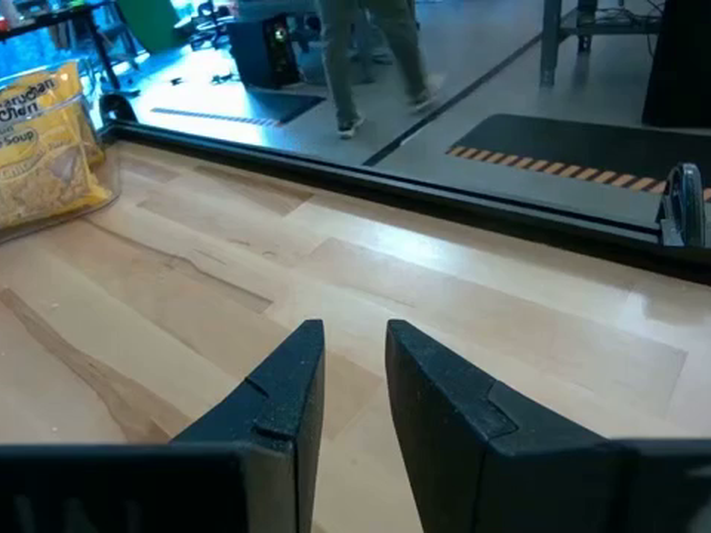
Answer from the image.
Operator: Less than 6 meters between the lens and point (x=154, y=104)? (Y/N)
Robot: Y
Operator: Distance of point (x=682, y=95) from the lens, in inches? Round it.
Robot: 82 inches
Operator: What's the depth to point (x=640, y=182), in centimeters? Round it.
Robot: 185 centimeters
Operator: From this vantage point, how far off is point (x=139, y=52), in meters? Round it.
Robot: 5.17 meters
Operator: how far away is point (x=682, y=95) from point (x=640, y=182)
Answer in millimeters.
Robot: 553 millimeters
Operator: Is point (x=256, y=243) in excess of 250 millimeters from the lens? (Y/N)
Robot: Y
